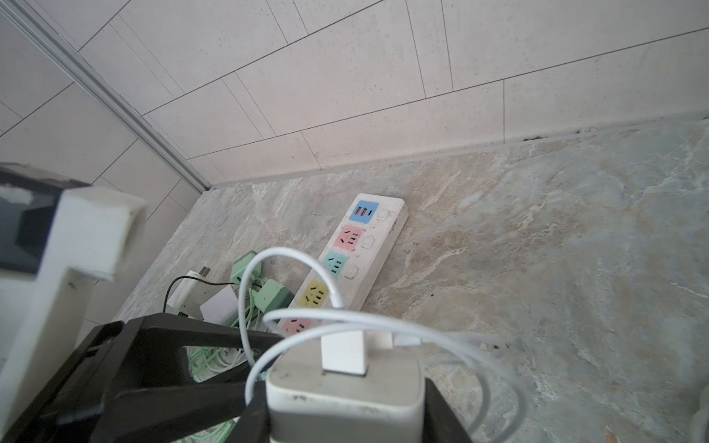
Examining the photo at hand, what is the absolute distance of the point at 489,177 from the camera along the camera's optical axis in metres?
0.36

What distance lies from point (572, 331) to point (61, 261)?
0.33 meters

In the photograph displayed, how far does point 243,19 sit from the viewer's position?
402 millimetres

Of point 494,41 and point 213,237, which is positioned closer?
point 494,41

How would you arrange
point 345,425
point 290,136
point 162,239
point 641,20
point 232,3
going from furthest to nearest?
point 162,239 → point 290,136 → point 232,3 → point 641,20 → point 345,425

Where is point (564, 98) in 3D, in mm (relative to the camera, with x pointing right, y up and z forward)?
(262, 142, 353)

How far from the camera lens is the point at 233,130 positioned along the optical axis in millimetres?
581

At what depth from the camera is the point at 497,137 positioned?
0.41 metres

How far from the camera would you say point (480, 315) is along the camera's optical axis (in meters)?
0.26

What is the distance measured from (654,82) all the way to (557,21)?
0.13 m

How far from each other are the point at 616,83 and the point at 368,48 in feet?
0.96

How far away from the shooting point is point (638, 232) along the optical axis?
25.4cm

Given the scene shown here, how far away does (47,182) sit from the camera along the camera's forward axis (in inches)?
3.71

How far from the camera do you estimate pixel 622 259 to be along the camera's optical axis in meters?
0.24

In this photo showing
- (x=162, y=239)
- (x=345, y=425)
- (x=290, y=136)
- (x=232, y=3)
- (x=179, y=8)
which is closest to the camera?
(x=345, y=425)

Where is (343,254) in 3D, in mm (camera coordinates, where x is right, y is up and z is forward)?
(-15, -42, 343)

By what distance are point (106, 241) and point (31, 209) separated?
22mm

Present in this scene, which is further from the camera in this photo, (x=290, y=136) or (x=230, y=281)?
(x=290, y=136)

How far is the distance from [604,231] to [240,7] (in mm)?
508

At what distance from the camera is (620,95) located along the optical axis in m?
0.33

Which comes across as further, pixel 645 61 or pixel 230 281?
pixel 230 281

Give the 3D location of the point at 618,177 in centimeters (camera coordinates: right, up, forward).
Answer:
(27.8, 4.3, 29.3)

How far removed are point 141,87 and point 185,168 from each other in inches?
7.89
